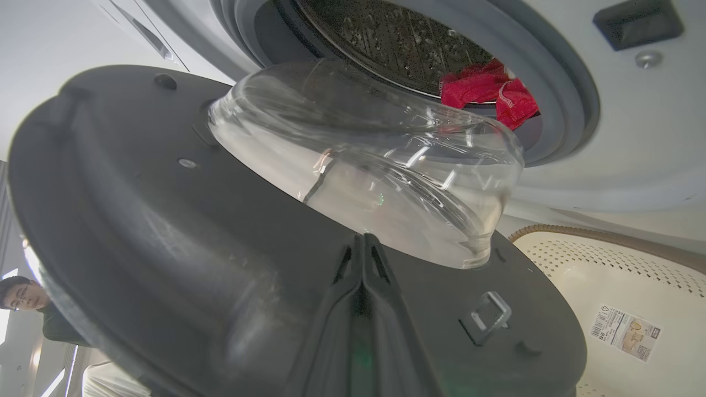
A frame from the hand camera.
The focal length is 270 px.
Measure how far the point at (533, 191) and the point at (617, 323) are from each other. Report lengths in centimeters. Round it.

The estimated distance from the point at (617, 323) to the point at (533, 191) is 26 cm.

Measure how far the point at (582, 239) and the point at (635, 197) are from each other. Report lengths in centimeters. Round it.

The estimated distance from the point at (635, 197) to the point at (582, 239) is 20 cm.

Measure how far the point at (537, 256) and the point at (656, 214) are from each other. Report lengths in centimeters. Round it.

The estimated distance from the point at (656, 214) to the point at (537, 256) is 26 cm.

